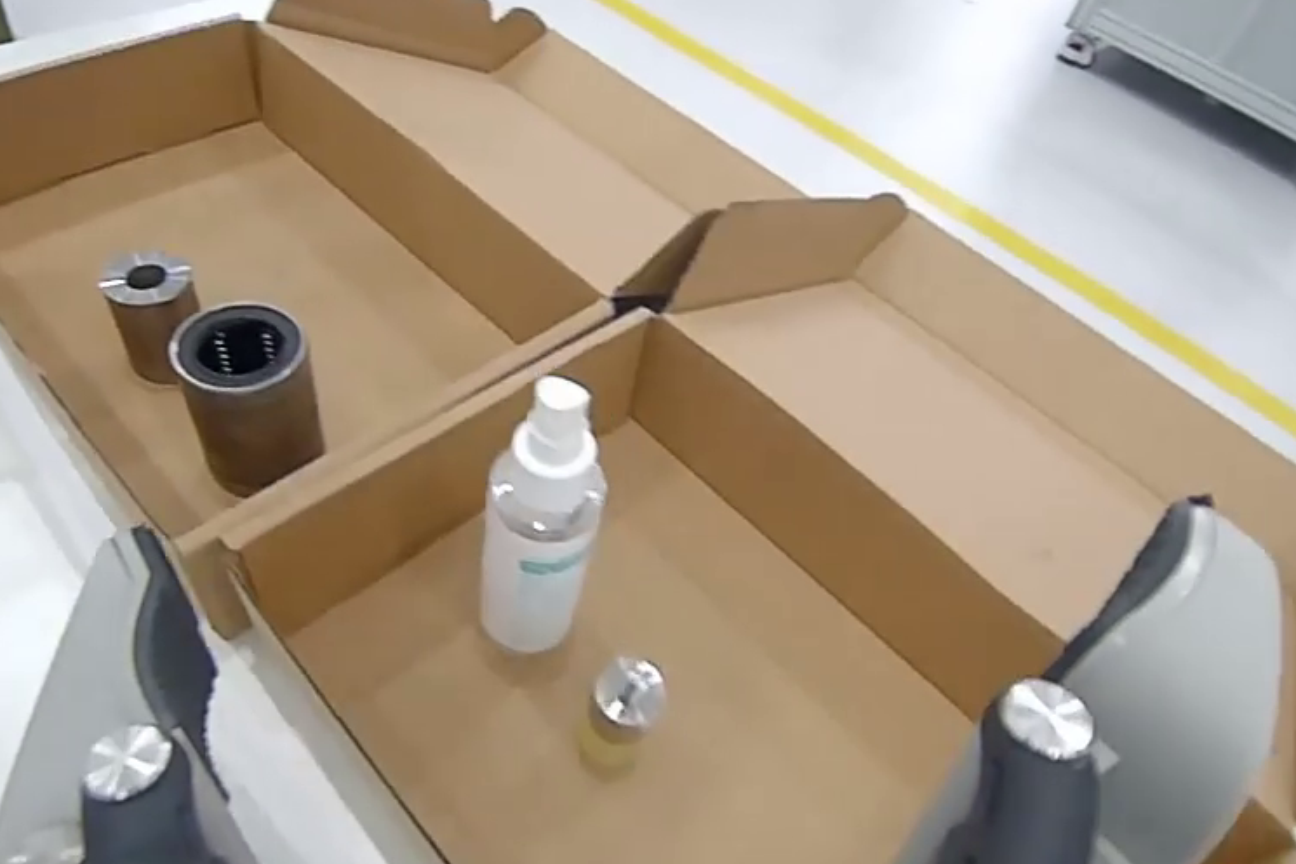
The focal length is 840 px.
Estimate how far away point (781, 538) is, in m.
0.39
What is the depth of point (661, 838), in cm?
30.8
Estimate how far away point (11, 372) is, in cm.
28.3
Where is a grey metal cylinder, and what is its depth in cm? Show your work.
Pixel: (239, 357)
Edge pixels: (192, 415), (312, 369)
Size in pixels = sqrt((312 - 192)**2 + (415 - 369)**2) = 129 px
Actual size ~ 5.0 cm
Depth = focal length * actual size / size in pixels = 840 * 5.0 / 129 = 32.6 cm
